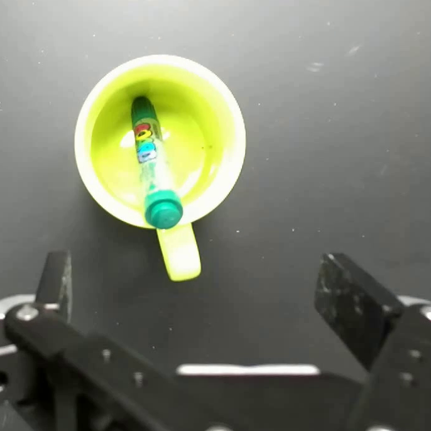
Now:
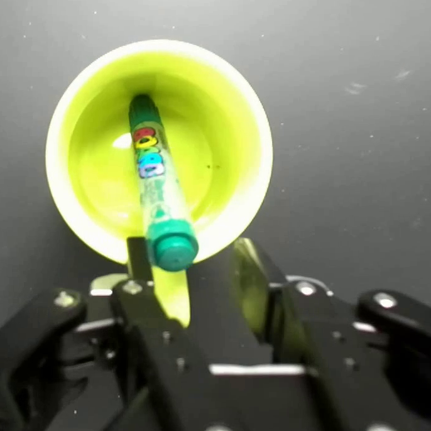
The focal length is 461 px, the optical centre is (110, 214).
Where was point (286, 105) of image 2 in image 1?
[260, 88]
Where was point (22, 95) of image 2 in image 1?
[44, 110]
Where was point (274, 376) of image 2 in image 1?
on the gripper
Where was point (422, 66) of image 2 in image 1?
[369, 40]
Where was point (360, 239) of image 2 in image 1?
[337, 191]
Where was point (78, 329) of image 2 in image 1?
on the gripper
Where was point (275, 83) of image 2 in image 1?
[249, 71]
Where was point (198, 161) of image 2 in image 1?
[193, 144]
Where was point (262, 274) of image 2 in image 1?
on the gripper
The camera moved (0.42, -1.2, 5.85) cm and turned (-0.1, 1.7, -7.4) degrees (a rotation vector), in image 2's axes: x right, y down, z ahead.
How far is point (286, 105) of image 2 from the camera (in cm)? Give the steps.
In image 1: (260, 88)
Lens distortion: small
With the camera's turn undone = (260, 88) rotated by (0.1, -1.7, 7.4) degrees = (260, 108)
Shift in x = 260 − 286 = -26 px
Pixels from centre = 260 − 110 = 150 px
Depth = (focal length × move right − pixels from centre × move ahead) / shift = (461 × 0.42 − 150 × 5.85) / (-26) = (193.62 − 877.5) / (-26) = -683.88 / (-26) = 26.3 cm
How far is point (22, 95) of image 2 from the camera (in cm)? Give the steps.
In image 1: (44, 110)
Lens distortion: small
With the camera's turn undone = (44, 110) rotated by (0.1, -1.7, 7.4) degrees = (44, 100)
Shift in x = 44 − 22 = 22 px
Pixels from centre = 44 − 110 = -66 px
Depth = (focal length × move right − pixels from centre × move ahead) / shift = (461 × 0.42 − (-66) × 5.85) / 22 = (193.62 − (-386.1)) / 22 = 579.72 / 22 = 26.4 cm
